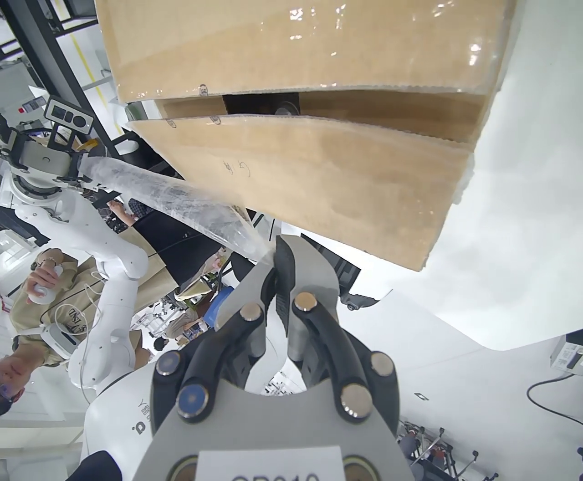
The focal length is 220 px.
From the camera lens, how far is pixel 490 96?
83 millimetres

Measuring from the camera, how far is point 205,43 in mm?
123

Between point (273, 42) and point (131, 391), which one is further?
point (131, 391)

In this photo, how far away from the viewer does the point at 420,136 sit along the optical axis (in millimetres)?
84

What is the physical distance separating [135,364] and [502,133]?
2.747ft

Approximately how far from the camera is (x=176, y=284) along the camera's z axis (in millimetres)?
864

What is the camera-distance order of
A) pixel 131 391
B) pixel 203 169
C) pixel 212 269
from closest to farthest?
pixel 203 169, pixel 131 391, pixel 212 269

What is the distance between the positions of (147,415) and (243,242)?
46.2 cm

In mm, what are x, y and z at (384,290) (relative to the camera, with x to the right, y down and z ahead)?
(443, 226, 973)

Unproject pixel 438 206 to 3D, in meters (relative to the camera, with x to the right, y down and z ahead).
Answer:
(0.075, -0.017, 0.103)

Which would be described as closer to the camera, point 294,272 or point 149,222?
point 294,272

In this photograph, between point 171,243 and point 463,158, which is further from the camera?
point 171,243

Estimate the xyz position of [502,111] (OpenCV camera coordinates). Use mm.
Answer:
(203, -122, 181)

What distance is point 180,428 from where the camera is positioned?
0.051 meters

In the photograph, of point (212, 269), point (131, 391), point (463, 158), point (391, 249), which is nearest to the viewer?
point (463, 158)

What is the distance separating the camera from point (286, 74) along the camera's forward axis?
102 millimetres

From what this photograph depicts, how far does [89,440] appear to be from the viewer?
1.248ft

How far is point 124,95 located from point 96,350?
55.3 centimetres

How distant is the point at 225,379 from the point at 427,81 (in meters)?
0.117

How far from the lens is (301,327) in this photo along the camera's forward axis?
80 millimetres

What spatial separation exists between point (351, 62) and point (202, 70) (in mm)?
104

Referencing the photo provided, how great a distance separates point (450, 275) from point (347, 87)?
0.376m

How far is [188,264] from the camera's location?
94.1cm
